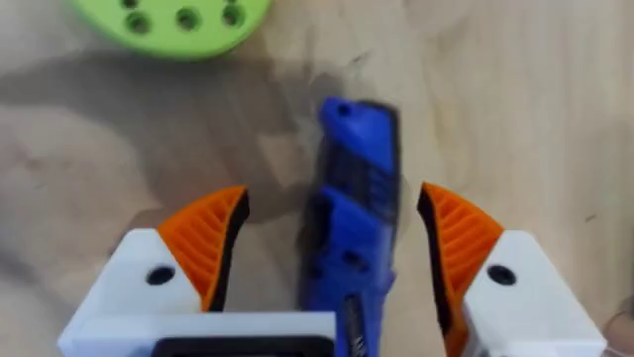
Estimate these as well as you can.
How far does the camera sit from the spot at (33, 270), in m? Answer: 0.175 m
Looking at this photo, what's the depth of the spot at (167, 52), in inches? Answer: 6.2 in
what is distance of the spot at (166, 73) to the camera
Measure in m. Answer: 0.176 m
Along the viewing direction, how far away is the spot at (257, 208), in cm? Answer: 21.6 cm
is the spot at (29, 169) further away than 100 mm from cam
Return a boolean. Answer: true
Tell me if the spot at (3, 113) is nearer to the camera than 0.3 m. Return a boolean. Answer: true
